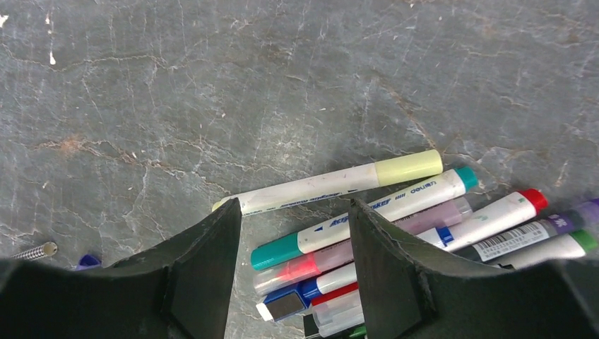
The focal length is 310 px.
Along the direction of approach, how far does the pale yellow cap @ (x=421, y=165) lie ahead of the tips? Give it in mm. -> I'd say 13 millimetres.
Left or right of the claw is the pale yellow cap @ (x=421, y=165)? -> Pretty sure it's right.
